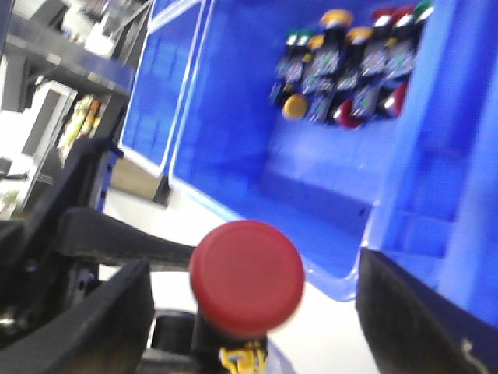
How far should the jaws open to grab the red button at 246,268?
The red button at 246,268: about 0.04 meters.

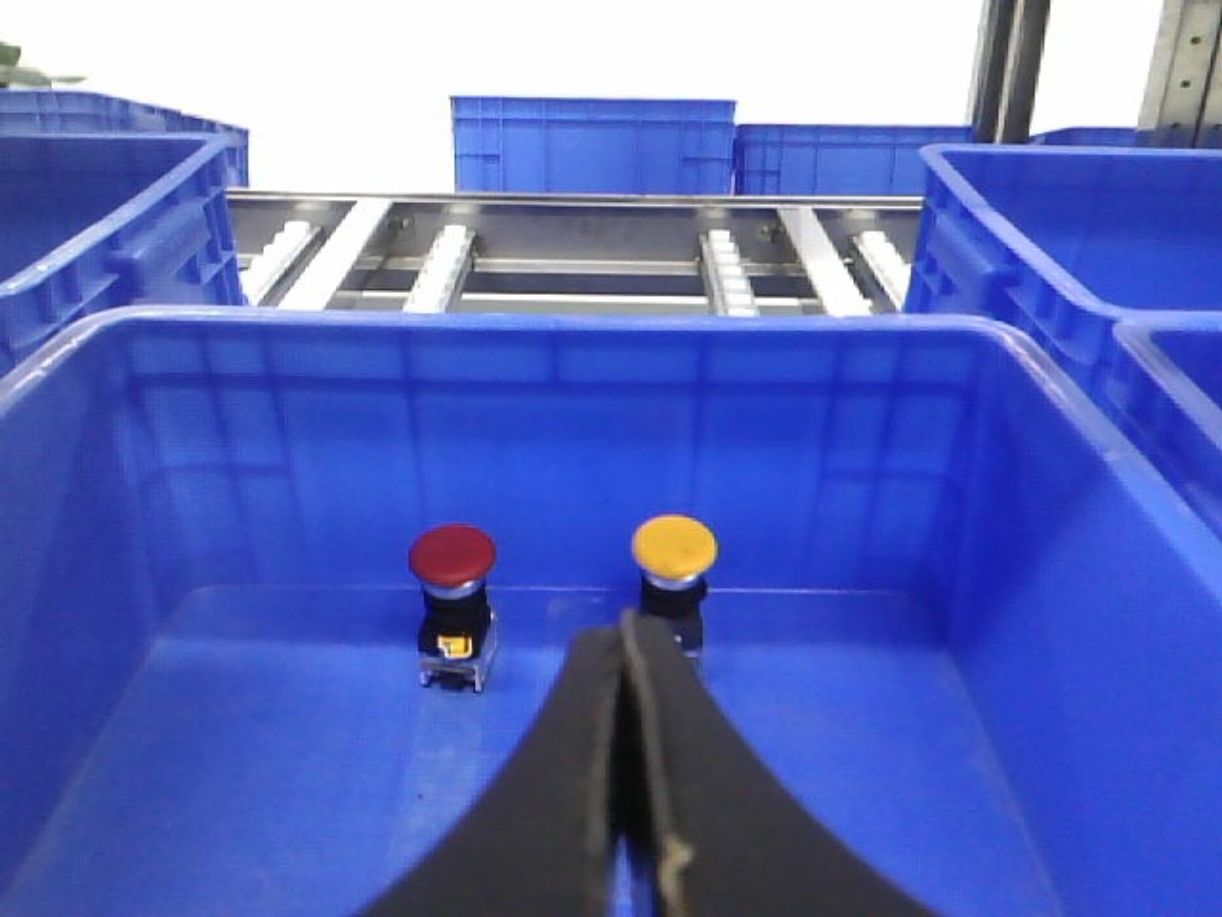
How far should the jaws open to grab the yellow button at 673,545?
The yellow button at 673,545: about 0.04 meters.

